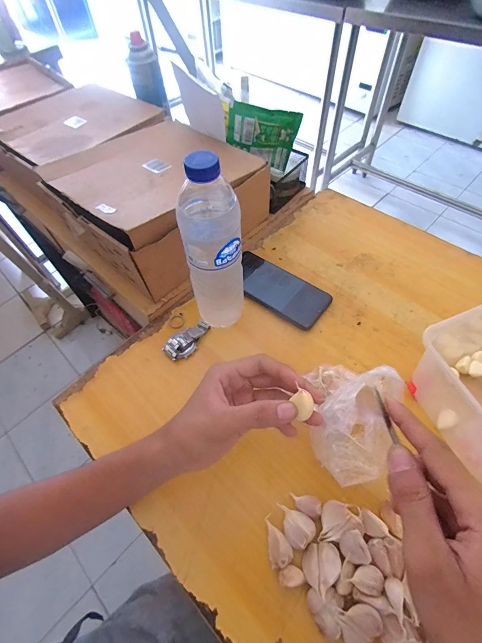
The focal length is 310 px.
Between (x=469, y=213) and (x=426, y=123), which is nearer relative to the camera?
(x=469, y=213)

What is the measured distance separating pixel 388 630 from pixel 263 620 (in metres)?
0.10

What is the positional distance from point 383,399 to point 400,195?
182.1cm

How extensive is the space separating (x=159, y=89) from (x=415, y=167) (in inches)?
71.91

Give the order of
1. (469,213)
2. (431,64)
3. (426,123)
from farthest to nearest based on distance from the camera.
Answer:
1. (426,123)
2. (431,64)
3. (469,213)

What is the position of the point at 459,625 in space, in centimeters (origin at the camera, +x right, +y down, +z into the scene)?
(10.9, 15.2, 15.6)

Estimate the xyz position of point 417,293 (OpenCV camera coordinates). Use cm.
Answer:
(25.9, -4.1, 45.6)

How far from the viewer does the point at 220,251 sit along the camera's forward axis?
318mm

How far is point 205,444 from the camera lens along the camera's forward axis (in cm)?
25.8

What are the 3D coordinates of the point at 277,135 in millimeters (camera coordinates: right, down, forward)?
(60, -302, 504)

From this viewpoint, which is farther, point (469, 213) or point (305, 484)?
point (469, 213)

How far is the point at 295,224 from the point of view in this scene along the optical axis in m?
0.56

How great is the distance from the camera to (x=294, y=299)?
1.477 feet

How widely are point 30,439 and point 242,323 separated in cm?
113.6

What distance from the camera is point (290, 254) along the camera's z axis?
517mm

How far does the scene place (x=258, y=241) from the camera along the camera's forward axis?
534 mm

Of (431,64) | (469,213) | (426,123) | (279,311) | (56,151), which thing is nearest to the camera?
(279,311)

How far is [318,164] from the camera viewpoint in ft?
5.00

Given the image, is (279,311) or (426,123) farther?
(426,123)

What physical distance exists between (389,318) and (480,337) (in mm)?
109

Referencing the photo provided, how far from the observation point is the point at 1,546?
0.29 m

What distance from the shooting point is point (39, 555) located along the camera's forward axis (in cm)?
31.3

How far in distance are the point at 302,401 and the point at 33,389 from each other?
127.4cm
